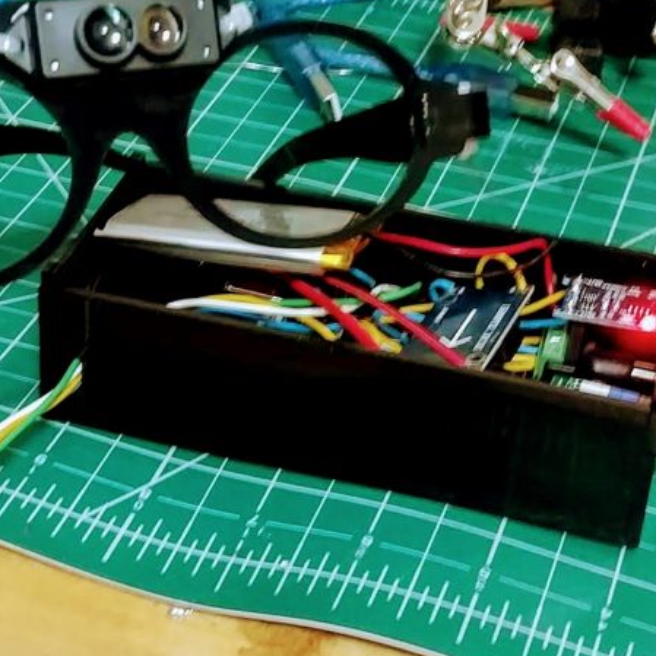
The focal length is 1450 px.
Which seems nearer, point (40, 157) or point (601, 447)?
point (601, 447)

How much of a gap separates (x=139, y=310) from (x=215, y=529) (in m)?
0.08

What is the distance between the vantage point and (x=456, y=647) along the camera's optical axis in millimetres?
448

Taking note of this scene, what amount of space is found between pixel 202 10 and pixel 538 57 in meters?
0.33

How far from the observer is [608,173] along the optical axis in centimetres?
66

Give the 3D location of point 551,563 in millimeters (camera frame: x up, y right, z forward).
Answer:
(-75, 72, 479)

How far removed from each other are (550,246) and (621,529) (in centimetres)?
10

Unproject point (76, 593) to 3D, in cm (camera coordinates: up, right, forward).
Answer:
(-8, -8, 46)

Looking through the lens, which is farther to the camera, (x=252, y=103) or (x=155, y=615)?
(x=252, y=103)

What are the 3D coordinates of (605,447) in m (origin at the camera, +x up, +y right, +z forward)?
(-0.04, 0.09, 0.46)

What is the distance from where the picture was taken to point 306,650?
449 mm

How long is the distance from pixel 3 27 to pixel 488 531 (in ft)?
0.74

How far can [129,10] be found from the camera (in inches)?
16.2

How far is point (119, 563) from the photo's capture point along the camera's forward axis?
1.53ft

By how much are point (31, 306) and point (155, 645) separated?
0.17 metres

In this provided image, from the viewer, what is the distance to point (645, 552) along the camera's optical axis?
485 mm

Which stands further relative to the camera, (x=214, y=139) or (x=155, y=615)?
(x=214, y=139)

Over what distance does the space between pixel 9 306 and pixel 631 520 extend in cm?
25

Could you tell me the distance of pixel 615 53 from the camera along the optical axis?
2.39 ft

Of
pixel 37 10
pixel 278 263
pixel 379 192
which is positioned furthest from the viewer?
pixel 379 192

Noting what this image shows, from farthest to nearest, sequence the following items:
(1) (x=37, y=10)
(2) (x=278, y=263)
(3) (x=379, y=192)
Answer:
(3) (x=379, y=192), (2) (x=278, y=263), (1) (x=37, y=10)

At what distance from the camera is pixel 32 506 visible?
0.48 m

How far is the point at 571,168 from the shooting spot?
66 centimetres
